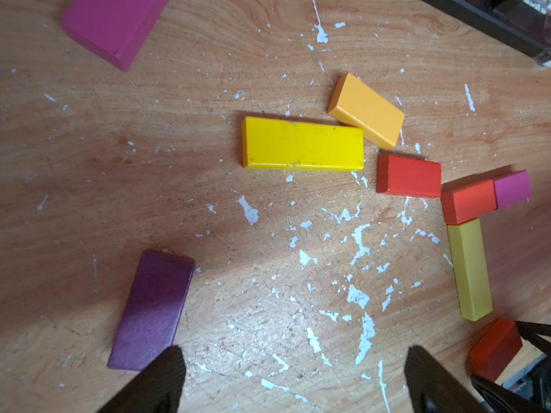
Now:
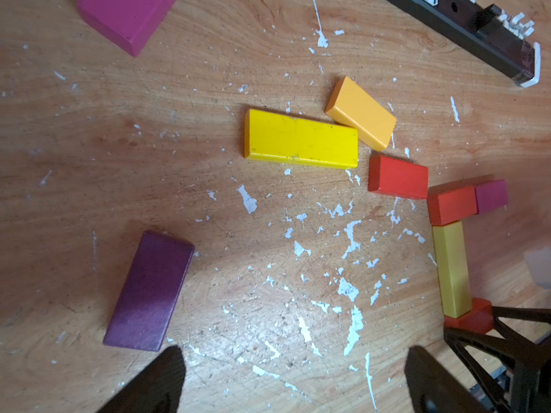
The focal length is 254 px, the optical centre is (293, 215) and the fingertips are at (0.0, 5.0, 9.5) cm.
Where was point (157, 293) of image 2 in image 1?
[159, 313]
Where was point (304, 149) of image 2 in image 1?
[306, 155]
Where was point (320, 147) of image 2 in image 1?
[322, 151]
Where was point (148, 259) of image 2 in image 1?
[148, 279]
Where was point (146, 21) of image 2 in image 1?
[134, 33]
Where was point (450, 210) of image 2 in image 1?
[467, 207]
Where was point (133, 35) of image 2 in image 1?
[121, 49]
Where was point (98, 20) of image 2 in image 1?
[83, 37]
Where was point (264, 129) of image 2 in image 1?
[263, 136]
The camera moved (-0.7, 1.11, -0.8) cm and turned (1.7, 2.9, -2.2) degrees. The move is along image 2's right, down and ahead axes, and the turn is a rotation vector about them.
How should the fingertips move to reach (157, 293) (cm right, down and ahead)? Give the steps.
Match in image 1: (159, 313)
Lens distortion: small
Without the rotation = (159, 313) rotated by (-1.7, -2.9, 2.2) degrees = (136, 319)
Disparity in y = 319 - 293 = 26 px
Pixels from centre = 319 - 215 = 104 px
Depth = (focal length * move down - pixels from centre * move ahead) / disparity = (254 * 1.11 - 104 * (-0.8)) / 26 = (281.94 - (-83.2)) / 26 = 365.14 / 26 = 14.0 cm
Right of the camera ~ -7.5 cm
Down from the camera ~ 4.1 cm
From the fingertips = (right, down, depth) - fingertips = (-7.5, 4.1, 14.0) - (0.0, 5.0, 9.5) = (-7.5, -0.9, 4.5) cm
If I closed now, would that point be between the fingertips? no
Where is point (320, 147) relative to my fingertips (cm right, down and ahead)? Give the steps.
Match in image 1: (322, 151)
Lens distortion: small
Without the rotation = (322, 151) rotated by (-1.7, -2.9, 2.2) degrees = (311, 160)
Disparity in y = 160 - 147 = 13 px
Pixels from centre = 160 - 215 = -55 px
Depth = (focal length * move down - pixels from centre * move ahead) / disparity = (254 * 1.11 - (-55) * (-0.8)) / 13 = (281.94 - 44) / 13 = 237.94 / 13 = 18.3 cm
Right of the camera ~ 1.9 cm
Down from the camera ~ -4.5 cm
From the fingertips = (right, down, depth) - fingertips = (1.9, -4.5, 18.3) - (0.0, 5.0, 9.5) = (1.9, -9.5, 8.8) cm
If I closed now, would that point be between the fingertips? no
